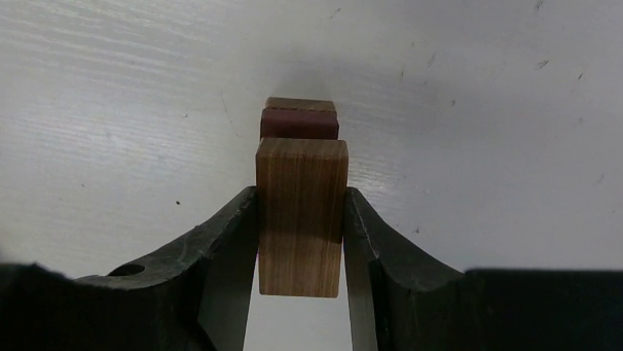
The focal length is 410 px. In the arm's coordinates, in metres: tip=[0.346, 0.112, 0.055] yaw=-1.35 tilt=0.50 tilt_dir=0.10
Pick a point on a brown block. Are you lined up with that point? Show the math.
Brown block: at (301, 173)
Spot straight below the gripper: (300, 197)
Error right in the image ≈ 0.000 m
Error up in the image ≈ 0.014 m
Image right, in the arm's axes = (cos(yaw), sin(yaw)) = (cos(-1.35), sin(-1.35)) = (0.219, -0.976)
Image up, in the arm's axes = (-sin(yaw), cos(yaw)) = (0.976, 0.219)
Move = error right · image right + error up · image up = 0.000 · (0.219, -0.976) + 0.014 · (0.976, 0.219) = (0.014, 0.003) m
Target = tip + move = (0.346, 0.112) + (0.014, 0.003) = (0.360, 0.115) m
Distance to move = √(0.014² + 0.003²) = 0.014 m
Lined up (within 0.02 m)? 0.014 < 0.02, so yes
